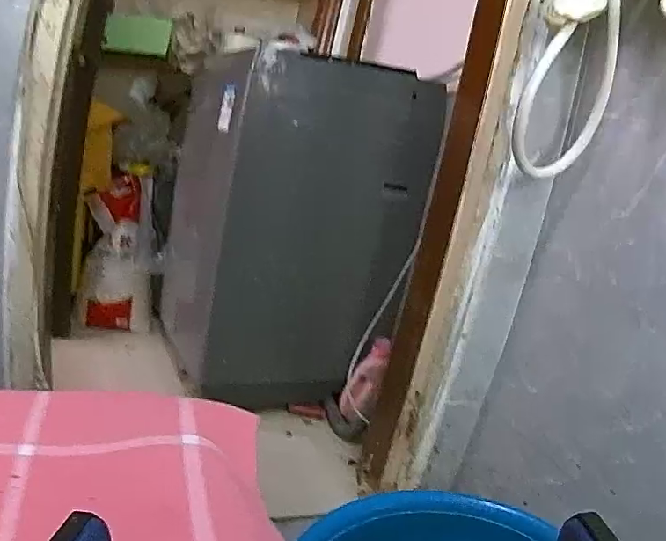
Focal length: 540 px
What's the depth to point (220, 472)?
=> Maybe 0.29 metres.
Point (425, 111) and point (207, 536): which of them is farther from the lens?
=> Point (425, 111) is farther.
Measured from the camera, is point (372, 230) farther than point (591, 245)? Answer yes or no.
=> yes
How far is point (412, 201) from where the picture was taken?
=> Close to 1.29 metres.
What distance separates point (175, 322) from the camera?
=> Around 1.42 metres.
